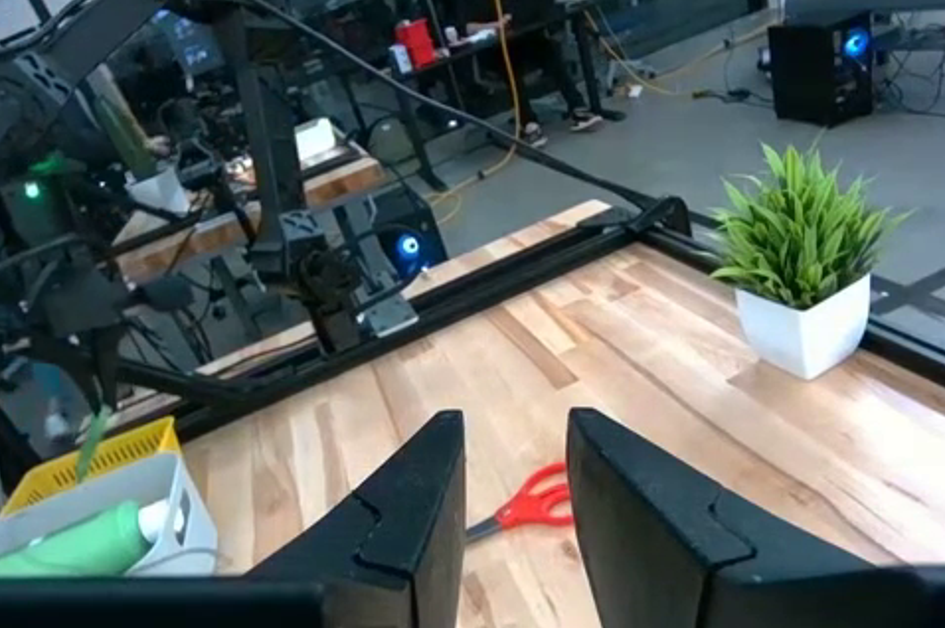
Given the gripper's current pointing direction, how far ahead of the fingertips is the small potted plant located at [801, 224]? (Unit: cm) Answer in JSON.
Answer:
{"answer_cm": 33.8}
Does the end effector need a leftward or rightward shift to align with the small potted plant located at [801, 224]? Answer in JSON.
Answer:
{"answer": "right"}
